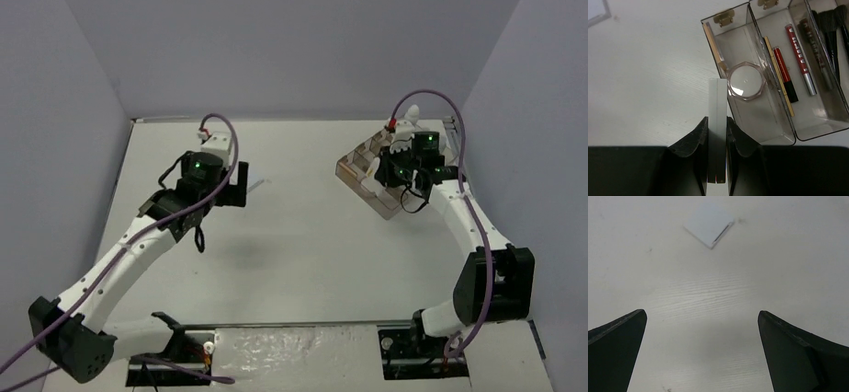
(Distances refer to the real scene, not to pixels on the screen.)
The distance from the spot at (664, 294) to the spot at (657, 350) is 4.3 in.
The distance between the lens and the spot at (705, 328) is 14.3 in.
The photo places the spot at (608, 238) at a depth of 15.0 in.
The camera sees the spot at (711, 360) at a depth of 14.0 in.
The segment joining the spot at (705, 328) and the spot at (711, 360) has a length of 2.4 in.
